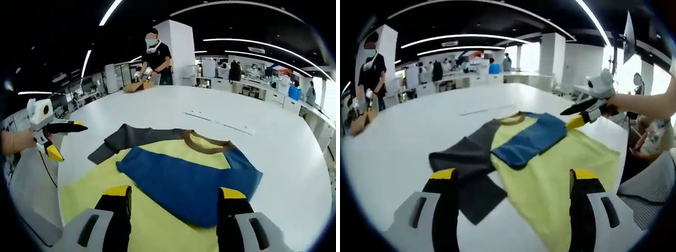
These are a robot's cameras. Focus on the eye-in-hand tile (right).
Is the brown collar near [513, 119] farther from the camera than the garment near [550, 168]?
yes
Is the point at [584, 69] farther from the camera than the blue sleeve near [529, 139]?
yes
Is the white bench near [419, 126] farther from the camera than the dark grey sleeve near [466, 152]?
yes
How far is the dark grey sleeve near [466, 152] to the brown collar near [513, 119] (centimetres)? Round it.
about 22cm
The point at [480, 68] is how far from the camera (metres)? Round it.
about 2.16m
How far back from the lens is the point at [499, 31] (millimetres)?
about 3647mm
